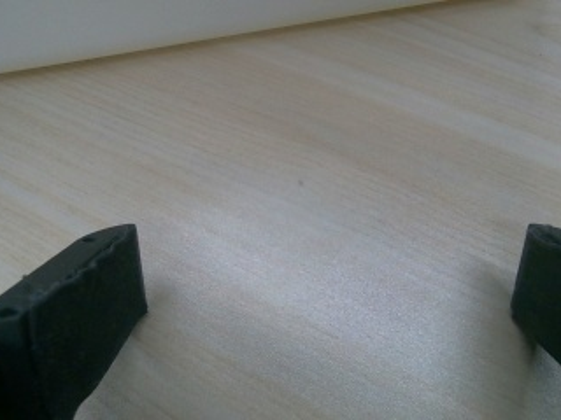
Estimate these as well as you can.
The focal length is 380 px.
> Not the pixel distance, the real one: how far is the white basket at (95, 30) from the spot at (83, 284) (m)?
0.122 m
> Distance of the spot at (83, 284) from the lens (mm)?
66 mm
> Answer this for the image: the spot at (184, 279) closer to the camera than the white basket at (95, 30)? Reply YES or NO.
YES
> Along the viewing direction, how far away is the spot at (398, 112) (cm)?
12.6 cm
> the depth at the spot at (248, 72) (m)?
0.139 m
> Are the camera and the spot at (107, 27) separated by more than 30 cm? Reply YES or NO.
NO
